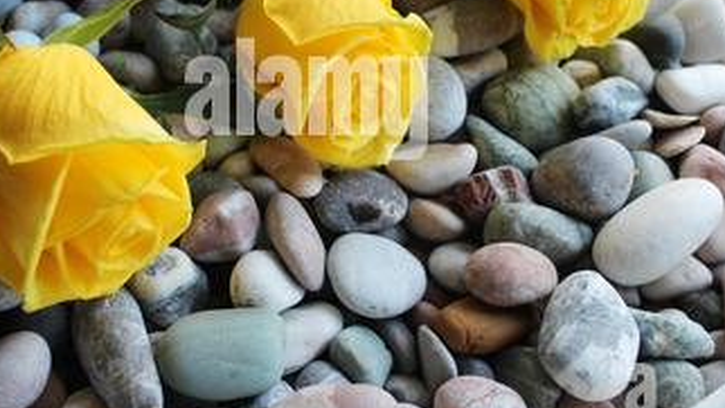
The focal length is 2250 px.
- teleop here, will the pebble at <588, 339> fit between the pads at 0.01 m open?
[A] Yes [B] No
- [B]
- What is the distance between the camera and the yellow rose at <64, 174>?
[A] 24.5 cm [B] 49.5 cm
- [B]
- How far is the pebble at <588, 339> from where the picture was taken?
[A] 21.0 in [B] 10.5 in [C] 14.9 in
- [A]
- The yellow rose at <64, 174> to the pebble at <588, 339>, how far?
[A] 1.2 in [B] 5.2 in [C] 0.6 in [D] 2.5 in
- [B]
